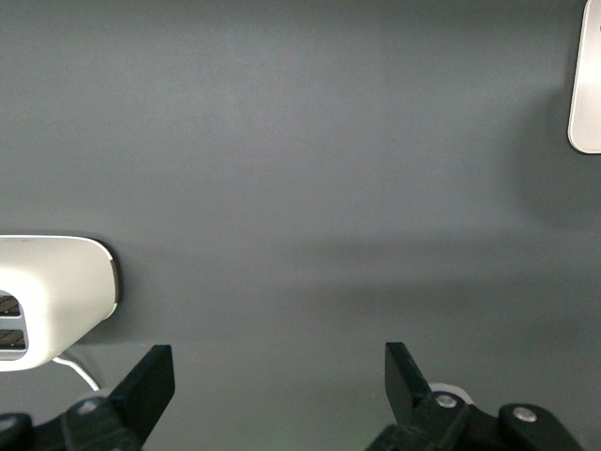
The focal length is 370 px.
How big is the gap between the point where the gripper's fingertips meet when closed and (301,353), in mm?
451

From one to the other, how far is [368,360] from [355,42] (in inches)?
18.98

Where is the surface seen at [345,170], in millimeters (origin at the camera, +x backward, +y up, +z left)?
(-533, 86, -61)

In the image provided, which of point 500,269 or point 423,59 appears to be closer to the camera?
point 423,59

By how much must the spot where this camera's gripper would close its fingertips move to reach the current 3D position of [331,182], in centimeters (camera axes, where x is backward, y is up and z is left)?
(-37.2, 13.1, -5.2)

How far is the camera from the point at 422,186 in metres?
0.536

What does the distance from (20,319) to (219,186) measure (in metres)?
0.289

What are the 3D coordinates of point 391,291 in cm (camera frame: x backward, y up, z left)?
(-57.0, -9.7, -13.7)

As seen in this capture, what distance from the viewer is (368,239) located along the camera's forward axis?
553 millimetres

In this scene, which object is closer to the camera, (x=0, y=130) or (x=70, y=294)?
(x=70, y=294)

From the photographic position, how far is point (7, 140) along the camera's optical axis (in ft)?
1.727

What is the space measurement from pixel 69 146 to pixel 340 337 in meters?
0.502

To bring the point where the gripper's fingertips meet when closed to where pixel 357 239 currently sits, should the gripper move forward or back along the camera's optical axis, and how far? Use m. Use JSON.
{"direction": "forward", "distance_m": 0.389}

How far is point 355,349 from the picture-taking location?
1.939ft

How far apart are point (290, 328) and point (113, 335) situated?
0.291m

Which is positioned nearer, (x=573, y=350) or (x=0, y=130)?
(x=0, y=130)

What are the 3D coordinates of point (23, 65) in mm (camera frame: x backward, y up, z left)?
(-505, 230, 391)

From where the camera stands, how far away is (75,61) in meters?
0.504

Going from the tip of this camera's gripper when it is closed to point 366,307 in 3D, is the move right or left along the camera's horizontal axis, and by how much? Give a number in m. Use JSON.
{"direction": "right", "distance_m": 0.110}

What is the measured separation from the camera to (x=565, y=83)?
505 millimetres

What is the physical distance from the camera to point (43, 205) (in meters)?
0.546

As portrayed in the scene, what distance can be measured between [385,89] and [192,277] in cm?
40.1

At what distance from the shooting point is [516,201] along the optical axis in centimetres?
54.0

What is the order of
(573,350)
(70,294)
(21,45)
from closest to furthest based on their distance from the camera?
1. (70,294)
2. (21,45)
3. (573,350)

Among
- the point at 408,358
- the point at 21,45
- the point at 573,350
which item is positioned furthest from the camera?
the point at 573,350

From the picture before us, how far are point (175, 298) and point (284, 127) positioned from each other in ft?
1.032

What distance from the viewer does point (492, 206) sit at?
54.2 centimetres
